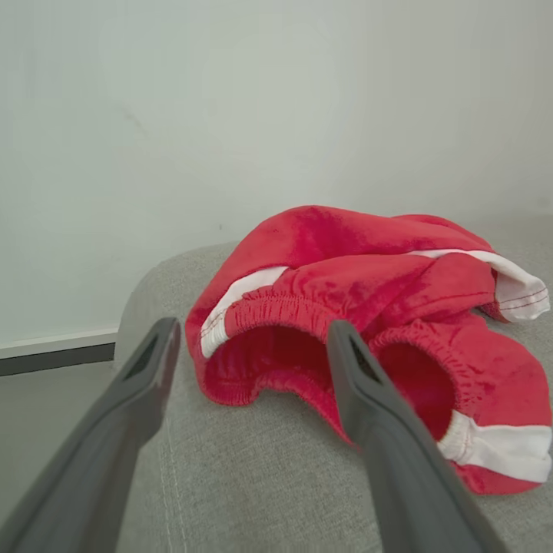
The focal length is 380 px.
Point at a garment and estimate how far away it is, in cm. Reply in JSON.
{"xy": [393, 273], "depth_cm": 19.5}
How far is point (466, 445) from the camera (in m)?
0.156
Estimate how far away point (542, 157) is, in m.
0.740
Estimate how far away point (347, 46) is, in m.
0.530
